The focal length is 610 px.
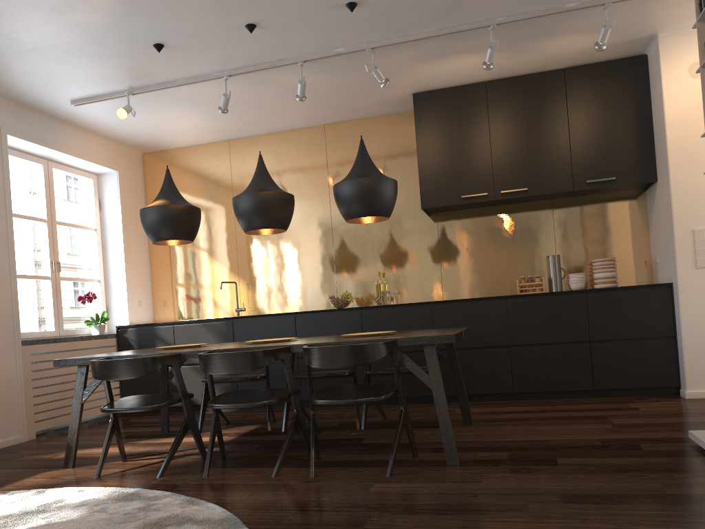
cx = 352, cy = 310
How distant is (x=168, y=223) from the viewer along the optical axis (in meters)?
4.05

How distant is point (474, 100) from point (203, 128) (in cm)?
266

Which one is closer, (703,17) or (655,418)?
(703,17)

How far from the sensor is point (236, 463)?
3.56 meters

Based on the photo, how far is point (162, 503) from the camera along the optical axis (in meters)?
2.82

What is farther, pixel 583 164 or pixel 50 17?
pixel 583 164

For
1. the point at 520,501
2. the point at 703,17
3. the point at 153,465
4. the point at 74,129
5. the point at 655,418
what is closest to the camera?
the point at 520,501

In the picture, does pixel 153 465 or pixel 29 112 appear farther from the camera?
pixel 29 112

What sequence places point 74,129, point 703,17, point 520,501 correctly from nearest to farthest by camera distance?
point 520,501, point 703,17, point 74,129

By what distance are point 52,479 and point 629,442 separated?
10.8ft

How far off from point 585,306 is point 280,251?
3.06m

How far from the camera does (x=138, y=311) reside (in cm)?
650

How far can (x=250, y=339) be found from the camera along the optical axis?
570cm

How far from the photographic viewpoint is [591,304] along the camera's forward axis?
4919 millimetres

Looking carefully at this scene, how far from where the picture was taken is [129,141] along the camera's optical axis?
6314 mm

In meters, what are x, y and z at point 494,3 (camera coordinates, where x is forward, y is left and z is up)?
(3.99, -0.93, 2.01)

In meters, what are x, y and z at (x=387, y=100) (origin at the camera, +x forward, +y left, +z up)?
(5.66, -0.32, 1.95)

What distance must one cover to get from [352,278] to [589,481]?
377cm

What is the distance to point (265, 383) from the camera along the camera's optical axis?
223 inches

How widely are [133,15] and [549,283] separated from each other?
3.95 m

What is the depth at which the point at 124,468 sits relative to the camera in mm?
3666

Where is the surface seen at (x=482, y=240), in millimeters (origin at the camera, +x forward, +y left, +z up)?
(5827, -1242, 672)

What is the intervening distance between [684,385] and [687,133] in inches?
75.0
